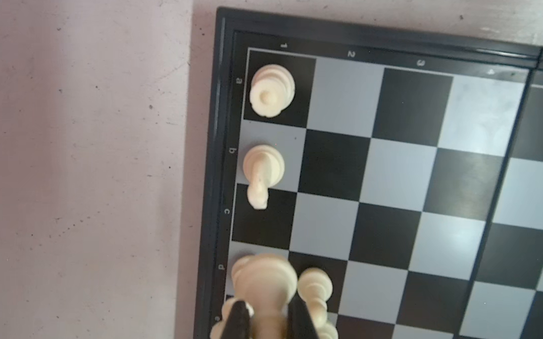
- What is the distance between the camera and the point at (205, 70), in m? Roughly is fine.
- It's roughly 0.16 m from the lens.
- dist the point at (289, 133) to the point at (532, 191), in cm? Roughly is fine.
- Best guess: 10 cm.
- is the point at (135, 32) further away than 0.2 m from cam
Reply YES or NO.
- NO
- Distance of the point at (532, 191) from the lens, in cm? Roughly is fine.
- I'd estimate 15 cm.
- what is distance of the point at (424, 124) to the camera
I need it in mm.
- Close to 139 mm.
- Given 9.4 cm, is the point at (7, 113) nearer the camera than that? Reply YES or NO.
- NO
